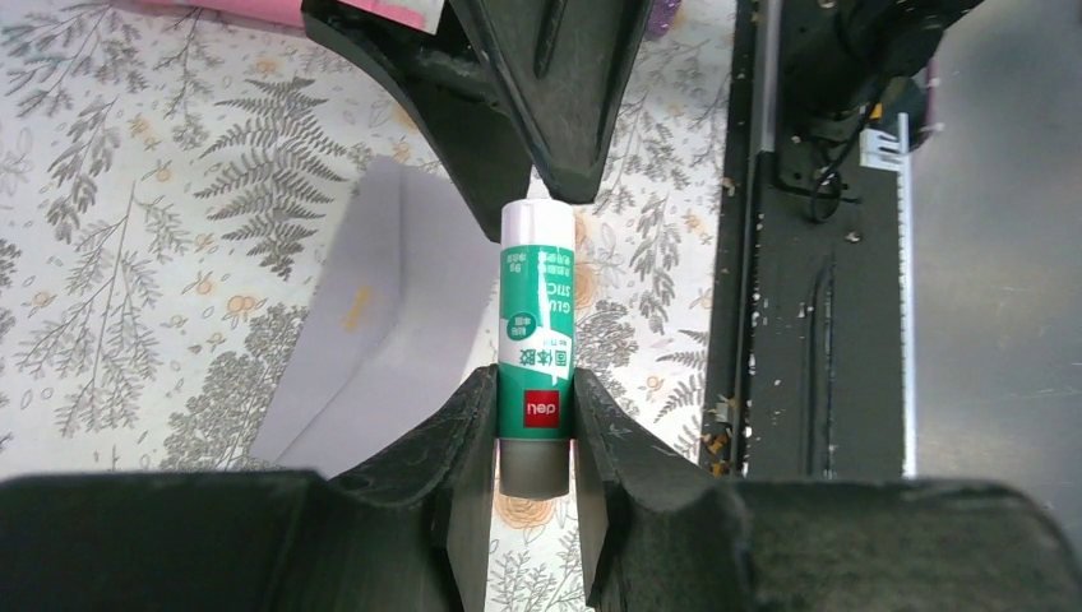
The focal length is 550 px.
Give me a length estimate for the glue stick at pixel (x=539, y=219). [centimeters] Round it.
7 centimeters or so.

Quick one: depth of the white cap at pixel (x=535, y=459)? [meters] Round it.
The white cap at pixel (x=535, y=459) sits about 0.13 meters away.

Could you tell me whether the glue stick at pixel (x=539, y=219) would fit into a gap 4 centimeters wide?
yes

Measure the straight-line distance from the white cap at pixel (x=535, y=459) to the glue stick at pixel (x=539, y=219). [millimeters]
Approximately 58 millimeters.

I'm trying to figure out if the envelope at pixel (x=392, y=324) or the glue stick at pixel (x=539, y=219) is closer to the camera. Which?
The glue stick is nearer.

